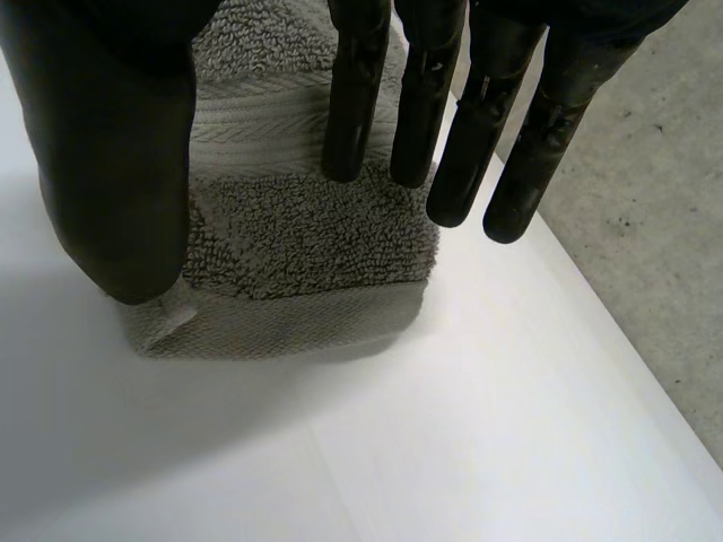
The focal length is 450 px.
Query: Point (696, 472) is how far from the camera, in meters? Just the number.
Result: 0.438
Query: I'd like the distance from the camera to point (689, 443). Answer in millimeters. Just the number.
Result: 469
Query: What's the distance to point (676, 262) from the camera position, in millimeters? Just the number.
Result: 516
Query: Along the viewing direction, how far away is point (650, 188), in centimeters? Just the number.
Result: 52.8
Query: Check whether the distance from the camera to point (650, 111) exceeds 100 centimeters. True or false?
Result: false
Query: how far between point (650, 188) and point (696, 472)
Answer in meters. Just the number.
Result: 0.313
